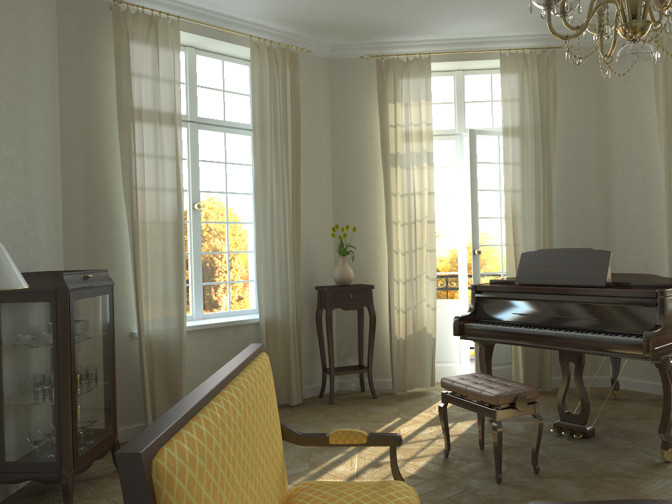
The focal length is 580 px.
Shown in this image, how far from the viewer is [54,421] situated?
334 cm

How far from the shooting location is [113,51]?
182 inches

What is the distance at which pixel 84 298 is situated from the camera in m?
3.55

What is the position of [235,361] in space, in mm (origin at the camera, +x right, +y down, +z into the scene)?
(-353, 382, 2037)

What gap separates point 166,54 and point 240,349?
2632mm

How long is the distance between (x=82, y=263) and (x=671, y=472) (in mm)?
4337

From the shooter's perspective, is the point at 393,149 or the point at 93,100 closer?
the point at 93,100

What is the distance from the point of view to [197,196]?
5.42 meters

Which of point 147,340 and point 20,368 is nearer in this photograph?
point 20,368

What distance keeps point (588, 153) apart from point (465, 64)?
157 centimetres

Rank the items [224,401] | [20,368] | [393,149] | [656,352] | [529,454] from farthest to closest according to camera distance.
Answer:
[393,149]
[529,454]
[656,352]
[20,368]
[224,401]

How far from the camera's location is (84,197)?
4.47m

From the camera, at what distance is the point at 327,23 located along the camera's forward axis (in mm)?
5466

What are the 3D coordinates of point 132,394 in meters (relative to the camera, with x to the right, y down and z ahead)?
(-1.64, 1.15, 4.68)

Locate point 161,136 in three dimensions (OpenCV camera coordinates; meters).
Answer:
(-1.40, -0.92, 4.66)

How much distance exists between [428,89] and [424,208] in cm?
120

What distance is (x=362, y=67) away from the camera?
240 inches

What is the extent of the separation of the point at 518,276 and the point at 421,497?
1.97m

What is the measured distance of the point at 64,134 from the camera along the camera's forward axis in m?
4.38

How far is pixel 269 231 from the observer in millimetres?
5418

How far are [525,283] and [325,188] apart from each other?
7.80 ft

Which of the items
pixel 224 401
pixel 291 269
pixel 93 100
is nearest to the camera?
pixel 224 401

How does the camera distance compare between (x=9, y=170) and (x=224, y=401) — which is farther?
(x=9, y=170)
